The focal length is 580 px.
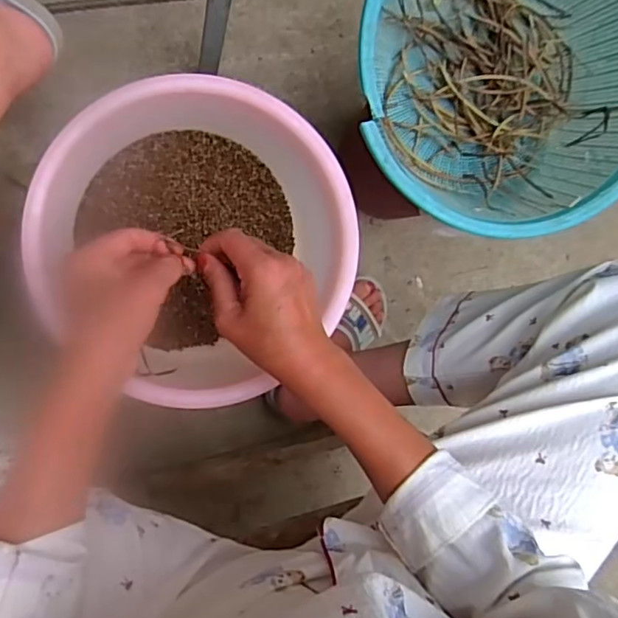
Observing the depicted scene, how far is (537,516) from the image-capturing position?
490 mm

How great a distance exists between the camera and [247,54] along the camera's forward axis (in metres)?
0.826

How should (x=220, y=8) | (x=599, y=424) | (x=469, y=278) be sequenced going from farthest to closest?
1. (x=469, y=278)
2. (x=220, y=8)
3. (x=599, y=424)

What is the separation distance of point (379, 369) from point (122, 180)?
14.36 inches

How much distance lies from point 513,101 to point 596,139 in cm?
9.4

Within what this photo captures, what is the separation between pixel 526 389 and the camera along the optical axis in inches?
21.35

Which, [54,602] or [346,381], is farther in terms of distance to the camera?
[346,381]

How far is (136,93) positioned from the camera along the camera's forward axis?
47.4 cm

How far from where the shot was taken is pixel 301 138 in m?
0.508

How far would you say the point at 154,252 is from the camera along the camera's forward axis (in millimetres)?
433

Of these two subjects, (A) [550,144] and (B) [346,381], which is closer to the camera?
(B) [346,381]

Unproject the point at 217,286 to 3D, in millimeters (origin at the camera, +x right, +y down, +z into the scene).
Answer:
(-71, -18, 435)

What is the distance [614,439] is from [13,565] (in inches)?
17.86

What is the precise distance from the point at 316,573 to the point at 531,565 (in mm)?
139

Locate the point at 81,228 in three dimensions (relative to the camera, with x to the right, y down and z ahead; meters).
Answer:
(-0.215, -0.076, 0.524)

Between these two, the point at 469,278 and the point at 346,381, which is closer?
the point at 346,381

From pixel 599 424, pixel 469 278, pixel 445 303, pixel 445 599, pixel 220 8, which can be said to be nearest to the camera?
pixel 445 599

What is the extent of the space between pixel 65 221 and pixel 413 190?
0.322 meters

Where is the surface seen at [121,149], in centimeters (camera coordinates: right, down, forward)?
(-17.7, -15.1, 52.5)

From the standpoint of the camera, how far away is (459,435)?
21.23 inches

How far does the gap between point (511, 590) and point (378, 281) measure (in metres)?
0.547

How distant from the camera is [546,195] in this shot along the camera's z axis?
630 millimetres

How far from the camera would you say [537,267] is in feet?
3.089
